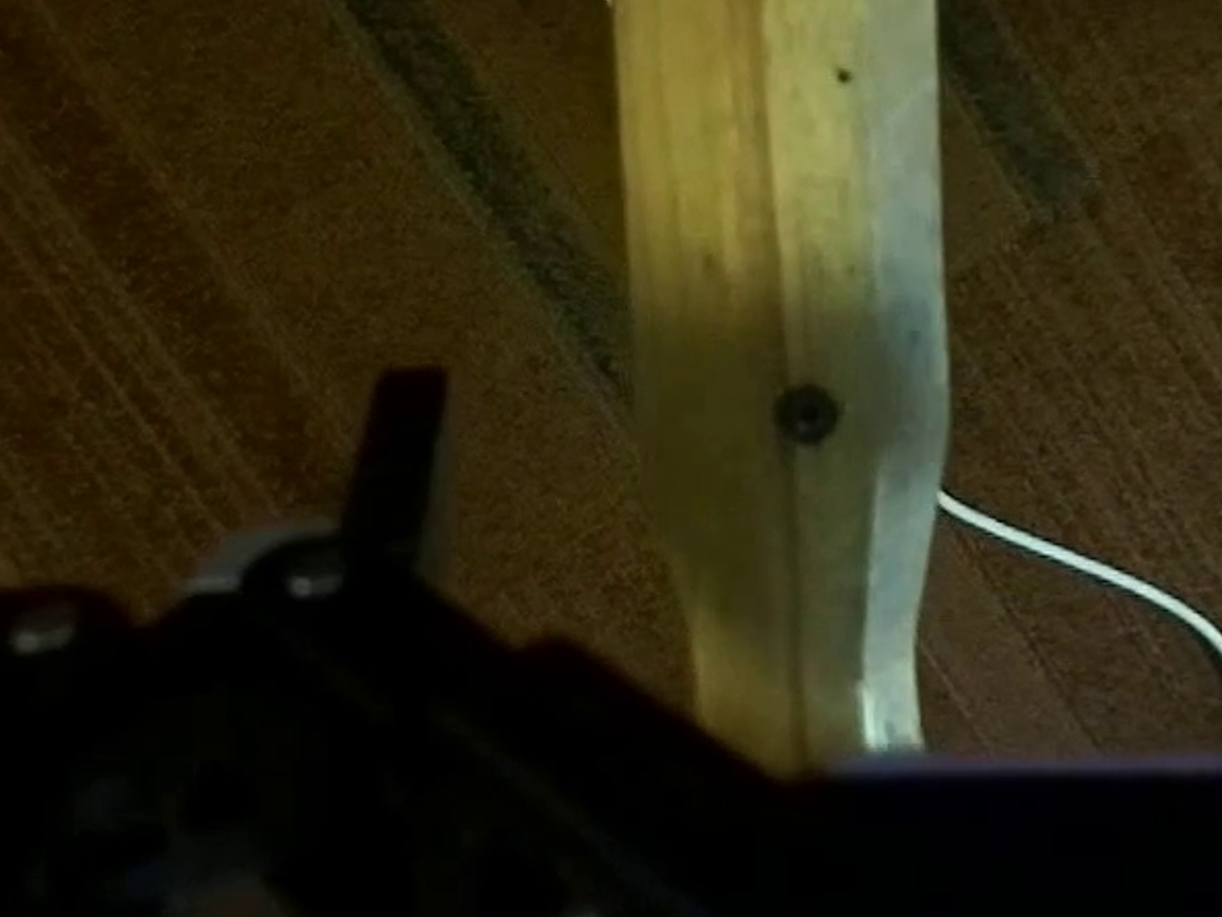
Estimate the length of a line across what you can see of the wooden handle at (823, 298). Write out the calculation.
Physical size ~ 3.4 cm
Edge pixels: (632, 306), (941, 294)
Apparent size = sqrt((941 - 632)**2 + (306 - 294)**2) = 309 px
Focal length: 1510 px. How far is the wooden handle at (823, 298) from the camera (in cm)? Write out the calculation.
Distance = focal length * physical size / apparent size = 1510 * 3.4 / 309 = 16.6 cm
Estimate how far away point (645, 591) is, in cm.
104.9
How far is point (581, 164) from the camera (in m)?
1.03
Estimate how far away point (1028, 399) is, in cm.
108.1
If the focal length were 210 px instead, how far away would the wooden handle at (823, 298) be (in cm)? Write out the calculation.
Distance = focal length * physical size / apparent size = 210 * 3.4 / 309 = 2.3 cm
